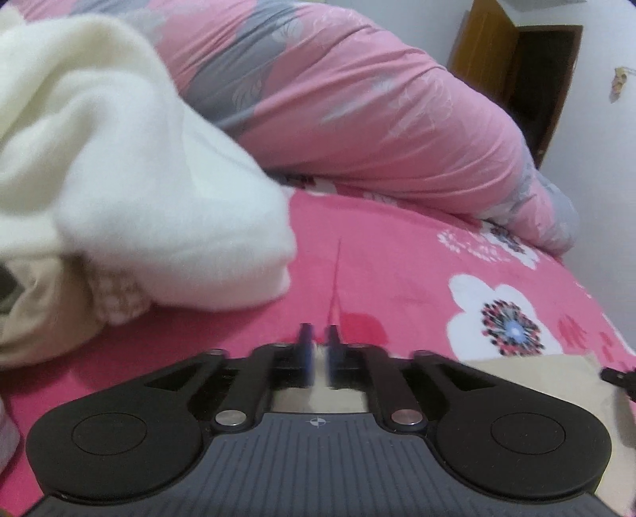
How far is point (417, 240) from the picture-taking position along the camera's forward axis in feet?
1.460

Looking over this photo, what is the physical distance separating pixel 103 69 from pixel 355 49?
354 mm

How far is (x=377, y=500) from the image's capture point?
3.7cm

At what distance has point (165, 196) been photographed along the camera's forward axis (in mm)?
116

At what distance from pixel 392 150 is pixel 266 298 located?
33.0 centimetres

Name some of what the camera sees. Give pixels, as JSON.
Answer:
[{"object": "beige garment", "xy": [528, 369]}]

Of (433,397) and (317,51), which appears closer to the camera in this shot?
(433,397)

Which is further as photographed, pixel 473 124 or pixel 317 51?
pixel 473 124

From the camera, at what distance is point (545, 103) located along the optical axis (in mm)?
1481

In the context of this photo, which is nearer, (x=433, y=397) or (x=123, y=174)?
(x=433, y=397)

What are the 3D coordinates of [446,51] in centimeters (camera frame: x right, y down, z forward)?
(102.8, -168.5, 179.9)

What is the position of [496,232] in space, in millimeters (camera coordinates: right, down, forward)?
(462, -72, 672)

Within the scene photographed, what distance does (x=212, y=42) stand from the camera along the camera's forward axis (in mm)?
291

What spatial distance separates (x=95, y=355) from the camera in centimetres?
14.8

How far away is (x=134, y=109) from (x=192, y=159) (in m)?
0.063

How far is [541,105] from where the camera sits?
153.1 centimetres

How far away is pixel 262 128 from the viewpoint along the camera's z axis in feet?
1.276
